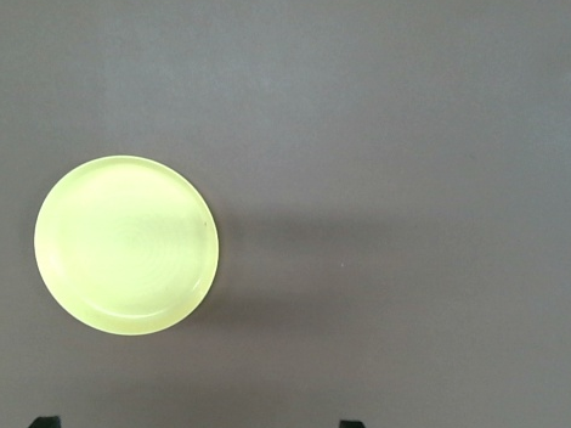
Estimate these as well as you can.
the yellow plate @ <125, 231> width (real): 0.186 m
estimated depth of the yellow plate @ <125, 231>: 0.484 m
